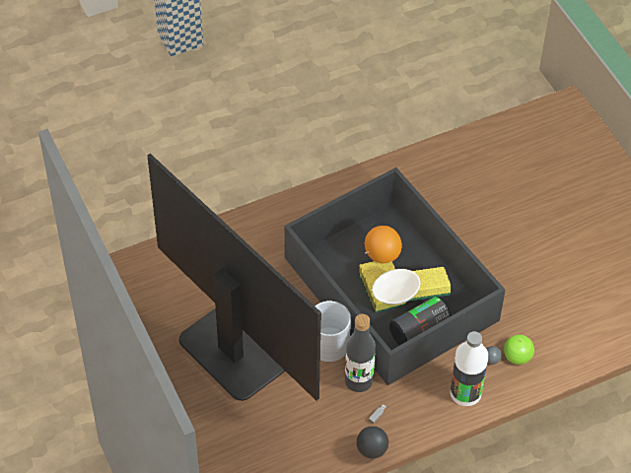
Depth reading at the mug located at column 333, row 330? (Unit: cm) 353
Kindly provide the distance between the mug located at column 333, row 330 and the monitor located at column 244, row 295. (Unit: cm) 32
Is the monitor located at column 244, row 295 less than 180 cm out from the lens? no
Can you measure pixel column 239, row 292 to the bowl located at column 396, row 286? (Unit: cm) 40
